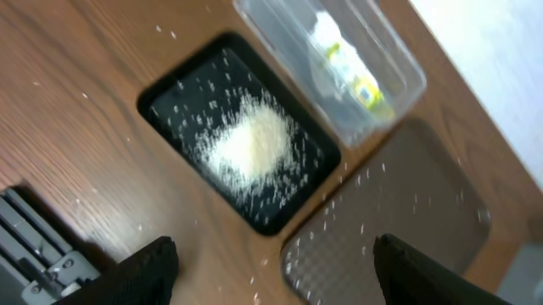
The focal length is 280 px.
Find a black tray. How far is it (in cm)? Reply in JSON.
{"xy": [225, 72], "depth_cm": 43.0}
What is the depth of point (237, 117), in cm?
42.8
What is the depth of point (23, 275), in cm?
31.5
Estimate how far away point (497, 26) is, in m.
0.503
